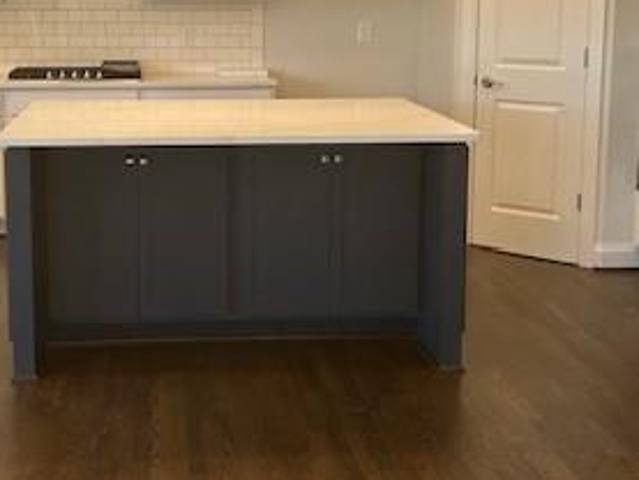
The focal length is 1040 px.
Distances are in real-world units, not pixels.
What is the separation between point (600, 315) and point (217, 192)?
1.87m

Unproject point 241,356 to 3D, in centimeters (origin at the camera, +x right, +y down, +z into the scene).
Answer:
(-31, 45, 412)

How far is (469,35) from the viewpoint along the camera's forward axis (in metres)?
5.68

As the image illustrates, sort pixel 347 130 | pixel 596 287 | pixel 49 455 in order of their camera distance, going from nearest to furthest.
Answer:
pixel 49 455 → pixel 347 130 → pixel 596 287

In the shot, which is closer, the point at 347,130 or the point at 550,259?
the point at 347,130

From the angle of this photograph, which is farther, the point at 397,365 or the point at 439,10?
the point at 439,10

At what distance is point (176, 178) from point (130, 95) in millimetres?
1975

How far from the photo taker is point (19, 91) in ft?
18.6

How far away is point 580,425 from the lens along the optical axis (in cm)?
360

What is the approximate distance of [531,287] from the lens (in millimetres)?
5186

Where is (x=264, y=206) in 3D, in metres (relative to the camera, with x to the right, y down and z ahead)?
(-0.22, -0.13, 4.07)

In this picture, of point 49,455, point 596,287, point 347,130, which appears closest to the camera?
point 49,455

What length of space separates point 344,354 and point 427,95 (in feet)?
8.77

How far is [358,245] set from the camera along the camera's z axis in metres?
4.17

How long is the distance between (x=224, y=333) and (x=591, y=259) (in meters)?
2.20

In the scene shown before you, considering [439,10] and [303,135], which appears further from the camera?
[439,10]

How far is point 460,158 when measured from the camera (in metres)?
3.89

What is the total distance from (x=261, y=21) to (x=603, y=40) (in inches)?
82.5

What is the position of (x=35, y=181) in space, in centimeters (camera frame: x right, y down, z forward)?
(-107, -22, 383)

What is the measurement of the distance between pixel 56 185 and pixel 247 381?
103 centimetres

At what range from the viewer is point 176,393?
3726 millimetres

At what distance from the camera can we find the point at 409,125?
3.93 metres

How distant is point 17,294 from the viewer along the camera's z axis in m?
3.74
